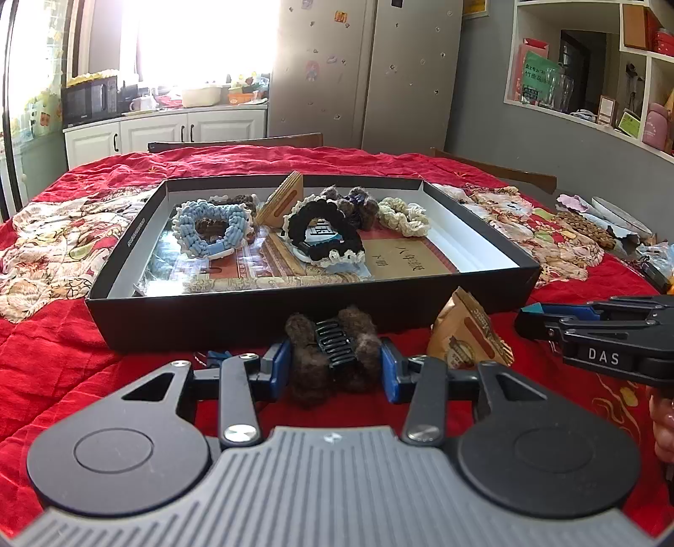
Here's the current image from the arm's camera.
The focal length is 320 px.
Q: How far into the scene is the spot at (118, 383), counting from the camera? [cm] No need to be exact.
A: 14 centimetres.
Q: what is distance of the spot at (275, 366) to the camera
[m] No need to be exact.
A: 0.11 metres.
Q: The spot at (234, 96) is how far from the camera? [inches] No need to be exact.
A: 65 inches.
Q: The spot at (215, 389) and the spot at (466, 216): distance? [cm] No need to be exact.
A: 30 centimetres.
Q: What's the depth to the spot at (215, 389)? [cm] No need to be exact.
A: 9 centimetres.
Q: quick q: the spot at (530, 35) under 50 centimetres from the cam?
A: No.
